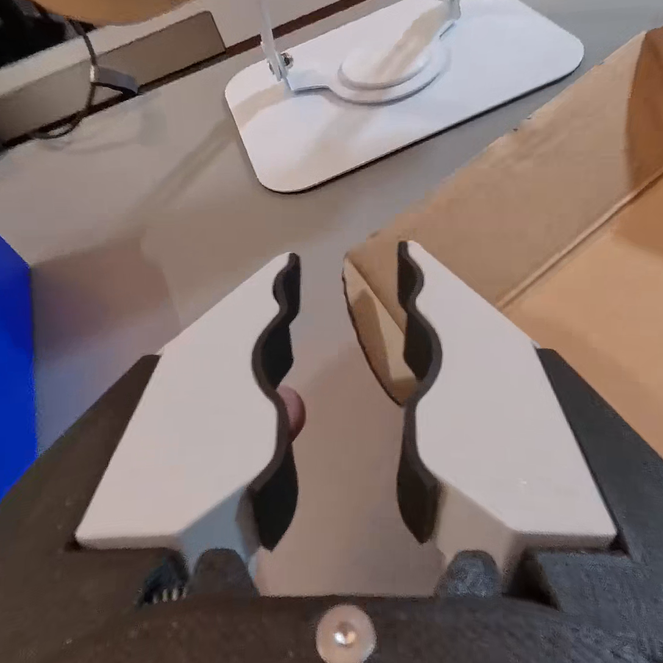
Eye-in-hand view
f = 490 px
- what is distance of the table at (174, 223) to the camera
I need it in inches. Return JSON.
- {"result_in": 12.4}
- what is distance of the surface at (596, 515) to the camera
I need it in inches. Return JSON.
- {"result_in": 2.6}
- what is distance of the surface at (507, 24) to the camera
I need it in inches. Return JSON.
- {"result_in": 13.0}
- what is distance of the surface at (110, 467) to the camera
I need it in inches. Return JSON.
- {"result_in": 2.9}
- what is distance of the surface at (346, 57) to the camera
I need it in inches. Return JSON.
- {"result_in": 13.6}
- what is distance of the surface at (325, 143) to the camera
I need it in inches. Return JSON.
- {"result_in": 12.3}
